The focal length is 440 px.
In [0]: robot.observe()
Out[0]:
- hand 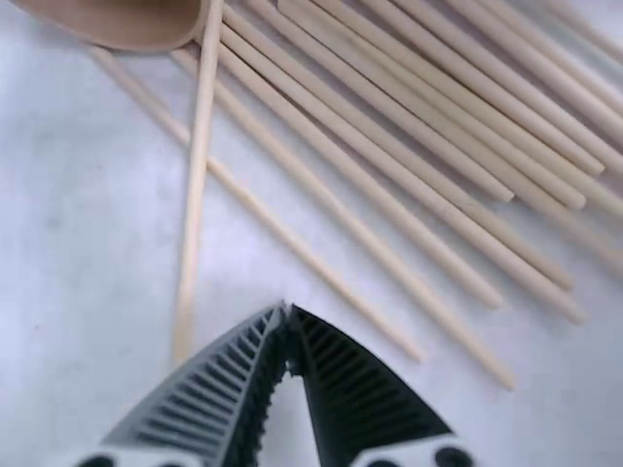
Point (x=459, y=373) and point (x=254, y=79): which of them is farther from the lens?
point (x=254, y=79)
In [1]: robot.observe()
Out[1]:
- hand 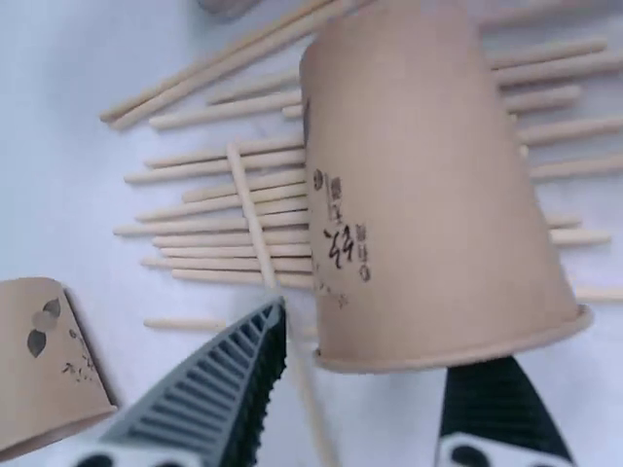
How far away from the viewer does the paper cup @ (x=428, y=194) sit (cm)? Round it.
10
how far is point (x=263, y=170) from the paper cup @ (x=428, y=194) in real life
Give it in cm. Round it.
11
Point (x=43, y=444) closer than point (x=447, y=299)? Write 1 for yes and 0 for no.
0
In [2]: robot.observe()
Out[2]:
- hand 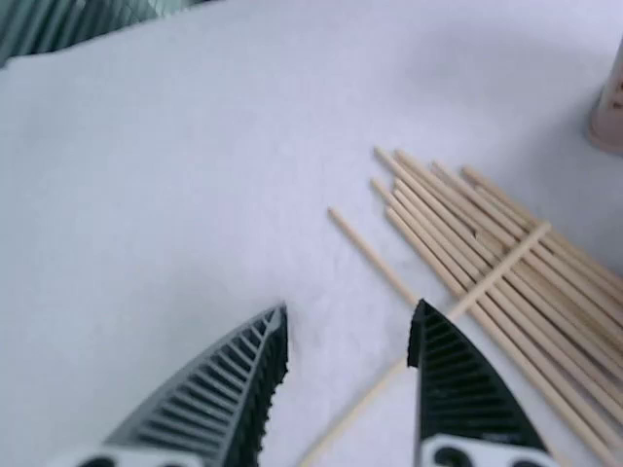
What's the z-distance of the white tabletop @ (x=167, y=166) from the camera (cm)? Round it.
35
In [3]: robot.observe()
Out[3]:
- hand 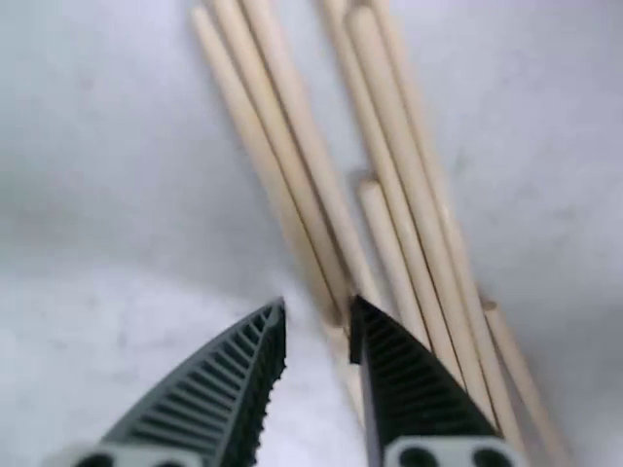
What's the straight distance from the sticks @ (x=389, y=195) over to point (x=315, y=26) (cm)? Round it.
4
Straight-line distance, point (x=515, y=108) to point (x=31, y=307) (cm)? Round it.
14
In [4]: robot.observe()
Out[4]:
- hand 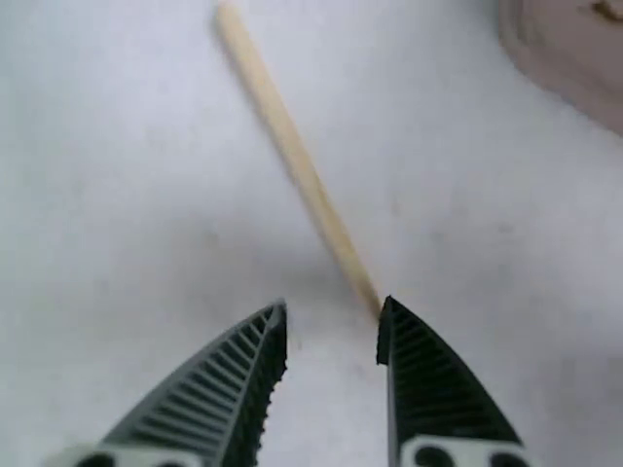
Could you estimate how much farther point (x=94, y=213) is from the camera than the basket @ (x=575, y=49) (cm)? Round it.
2
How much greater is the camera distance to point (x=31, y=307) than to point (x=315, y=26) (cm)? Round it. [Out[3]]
3
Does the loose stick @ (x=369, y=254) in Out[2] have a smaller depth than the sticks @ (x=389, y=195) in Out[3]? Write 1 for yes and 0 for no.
0
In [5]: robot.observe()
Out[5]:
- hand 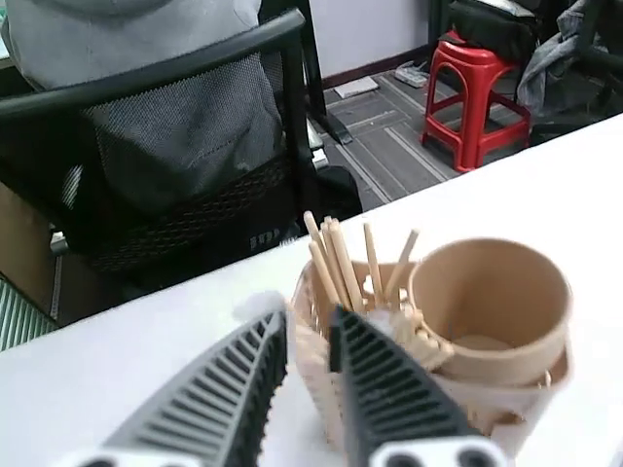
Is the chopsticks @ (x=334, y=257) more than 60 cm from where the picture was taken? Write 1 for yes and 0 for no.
0
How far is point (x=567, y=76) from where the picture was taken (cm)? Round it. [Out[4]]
12
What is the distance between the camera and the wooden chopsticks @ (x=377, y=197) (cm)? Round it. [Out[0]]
14
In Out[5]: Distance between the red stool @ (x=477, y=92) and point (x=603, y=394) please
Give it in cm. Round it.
143
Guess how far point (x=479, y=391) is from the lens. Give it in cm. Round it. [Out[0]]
13
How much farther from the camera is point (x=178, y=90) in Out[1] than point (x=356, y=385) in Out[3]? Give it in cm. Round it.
7
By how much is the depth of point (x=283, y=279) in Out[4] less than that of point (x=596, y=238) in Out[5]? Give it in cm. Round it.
31
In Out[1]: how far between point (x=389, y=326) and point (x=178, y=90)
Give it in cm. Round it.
16
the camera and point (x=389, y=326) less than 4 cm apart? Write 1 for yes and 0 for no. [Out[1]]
0
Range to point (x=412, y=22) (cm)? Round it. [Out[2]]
33
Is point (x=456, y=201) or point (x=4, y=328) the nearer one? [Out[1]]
point (x=456, y=201)
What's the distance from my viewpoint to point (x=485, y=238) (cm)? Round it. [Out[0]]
13
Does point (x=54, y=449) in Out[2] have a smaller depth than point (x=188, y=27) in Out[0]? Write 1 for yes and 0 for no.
0
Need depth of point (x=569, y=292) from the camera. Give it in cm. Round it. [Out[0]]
13
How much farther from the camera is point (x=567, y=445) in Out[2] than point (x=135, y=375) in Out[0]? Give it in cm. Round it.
6
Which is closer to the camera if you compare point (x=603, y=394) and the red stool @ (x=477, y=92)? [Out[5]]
point (x=603, y=394)
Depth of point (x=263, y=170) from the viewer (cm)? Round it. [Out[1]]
19
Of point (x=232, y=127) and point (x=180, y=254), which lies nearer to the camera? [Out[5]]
point (x=232, y=127)
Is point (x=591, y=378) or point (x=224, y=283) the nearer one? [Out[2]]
point (x=591, y=378)
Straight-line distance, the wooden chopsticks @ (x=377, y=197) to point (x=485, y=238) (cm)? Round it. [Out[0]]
3
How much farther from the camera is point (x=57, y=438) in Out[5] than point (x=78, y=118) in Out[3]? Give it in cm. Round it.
29
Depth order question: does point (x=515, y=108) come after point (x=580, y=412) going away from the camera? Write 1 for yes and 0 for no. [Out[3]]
0
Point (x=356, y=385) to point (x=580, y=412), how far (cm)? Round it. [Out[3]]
8
